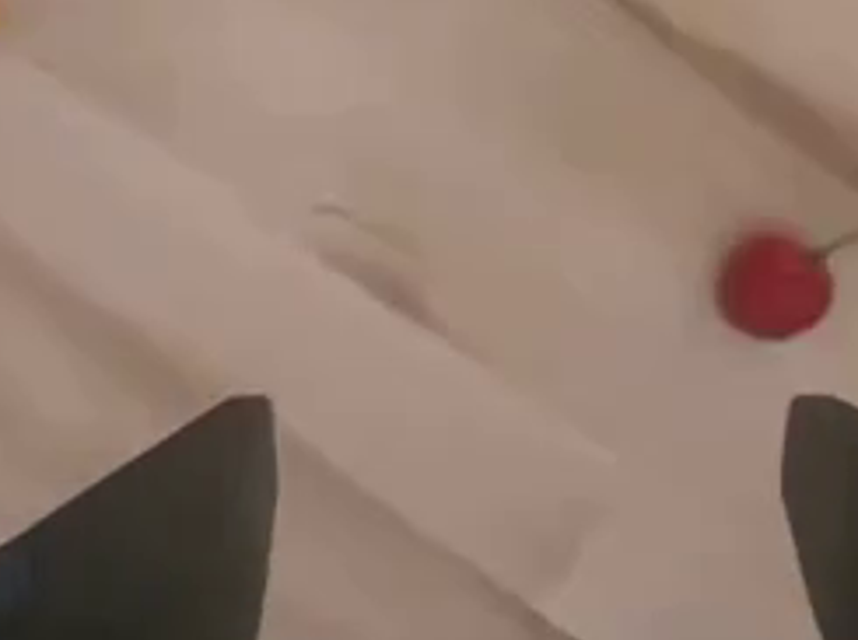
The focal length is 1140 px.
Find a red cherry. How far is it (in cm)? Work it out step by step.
Pixel: (772, 288)
Endpoints: (722, 261), (825, 313)
Size in pixels = √((825 - 722)² + (313 - 261)²) = 115 px
Real size ≈ 2.6 cm
Distance = focal length × real size / size in pixels = 1140 × 2.6 / 115 = 25.8 cm
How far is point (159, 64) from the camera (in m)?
0.275
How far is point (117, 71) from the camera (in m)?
0.276
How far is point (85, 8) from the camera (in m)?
0.275
